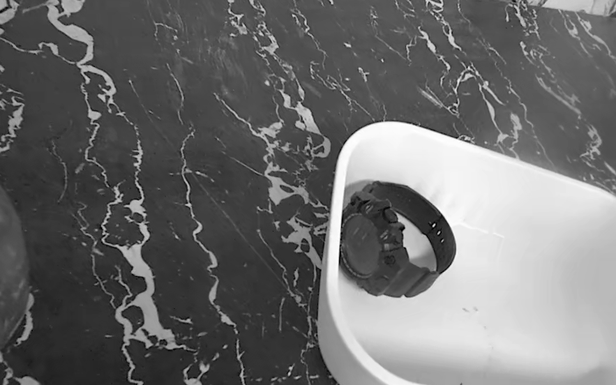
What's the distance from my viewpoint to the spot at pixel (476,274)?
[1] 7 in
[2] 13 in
[2]
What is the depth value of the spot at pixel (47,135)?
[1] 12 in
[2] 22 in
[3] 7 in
[1]
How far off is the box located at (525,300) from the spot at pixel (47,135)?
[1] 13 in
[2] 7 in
[1]
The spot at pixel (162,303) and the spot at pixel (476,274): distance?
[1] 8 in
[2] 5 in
[1]
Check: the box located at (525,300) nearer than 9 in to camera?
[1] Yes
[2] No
[2]
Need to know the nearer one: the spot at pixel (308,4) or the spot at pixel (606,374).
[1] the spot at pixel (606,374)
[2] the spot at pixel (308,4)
[1]
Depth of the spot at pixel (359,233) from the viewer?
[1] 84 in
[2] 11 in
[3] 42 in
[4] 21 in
[2]
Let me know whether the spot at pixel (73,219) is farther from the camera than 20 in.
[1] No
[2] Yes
[1]
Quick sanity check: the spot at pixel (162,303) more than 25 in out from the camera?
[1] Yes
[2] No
[2]
